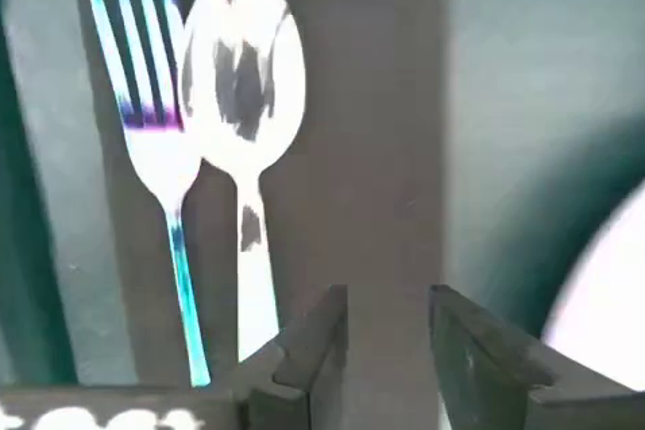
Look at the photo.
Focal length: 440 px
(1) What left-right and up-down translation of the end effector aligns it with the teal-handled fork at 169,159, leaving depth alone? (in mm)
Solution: Left by 70 millimetres / up by 28 millimetres
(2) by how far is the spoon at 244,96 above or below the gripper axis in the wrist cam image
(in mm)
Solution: Up by 48 millimetres
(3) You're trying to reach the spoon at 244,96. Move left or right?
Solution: Left
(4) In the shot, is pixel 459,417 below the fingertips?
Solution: Yes
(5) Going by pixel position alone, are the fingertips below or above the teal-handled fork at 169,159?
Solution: Below
